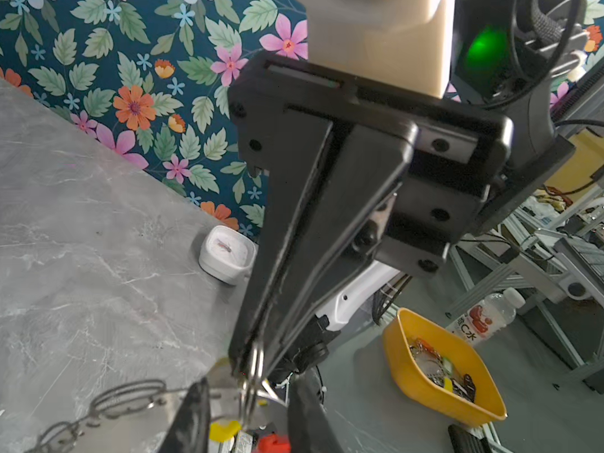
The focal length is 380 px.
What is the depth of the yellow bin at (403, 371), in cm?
72.2
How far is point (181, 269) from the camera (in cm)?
61.9
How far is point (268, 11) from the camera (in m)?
0.651
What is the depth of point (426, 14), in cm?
8.8
